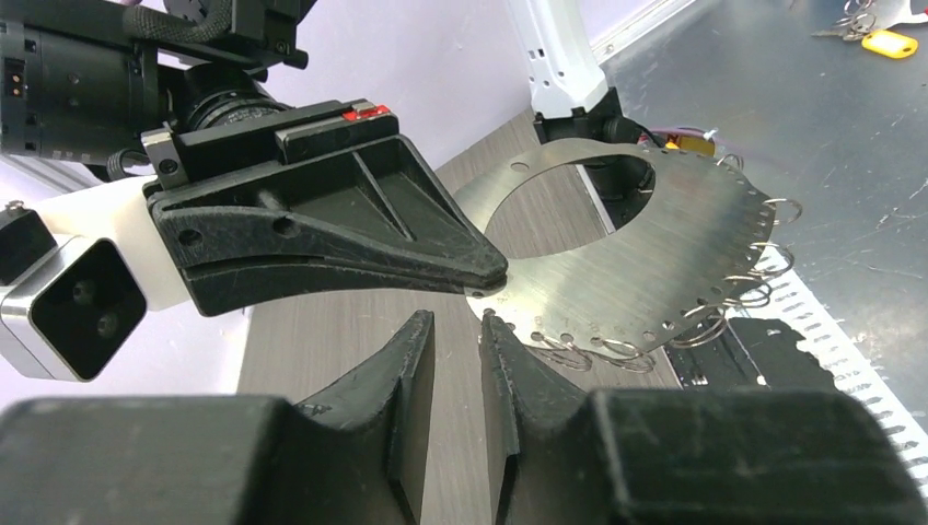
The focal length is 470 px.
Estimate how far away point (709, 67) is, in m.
0.597
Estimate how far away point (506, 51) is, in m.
0.741
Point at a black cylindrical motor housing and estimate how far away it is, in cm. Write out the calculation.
Pixel: (79, 84)
Endpoints: (70, 160), (84, 41)
Apparent span = √((84 - 70)² + (160 - 41)²) = 120 px
Actual span ≈ 5.0 cm
Depth = focal length · actual span / apparent span = 470 · 5.0 / 120 = 19.6 cm
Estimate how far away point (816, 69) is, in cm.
50.6
